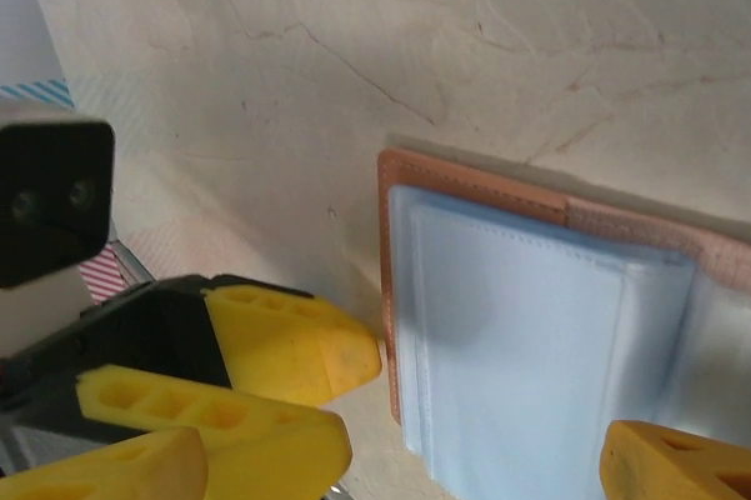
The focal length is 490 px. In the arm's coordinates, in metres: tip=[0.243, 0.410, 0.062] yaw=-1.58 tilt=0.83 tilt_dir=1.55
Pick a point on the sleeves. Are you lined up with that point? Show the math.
Sleeves: pixel (525, 340)
Where the gripper would land, going straight down: (515, 369)
Error right in the picture ≈ 0.002 m
Error up in the picture ≈ 0.009 m
Picture right, in the arm's axes = (cos(yaw), sin(yaw)) = (cos(-1.58), sin(-1.58)) = (-0.009, -1.000)
Picture up, in the arm's axes = (-sin(yaw), cos(yaw)) = (1.000, -0.009)
Move = error right × picture right + error up × picture up = 0.002 × (-0.009, -1.000) + 0.009 × (1.000, -0.009) = (0.009, -0.002) m
Target = tip + move = (0.243, 0.410) + (0.009, -0.002) = (0.252, 0.408) m
Length of the move = √(0.009² + (-0.002)²) = 0.009 m
Lined up (within 0.02 m)? 0.009 < 0.02, so yes
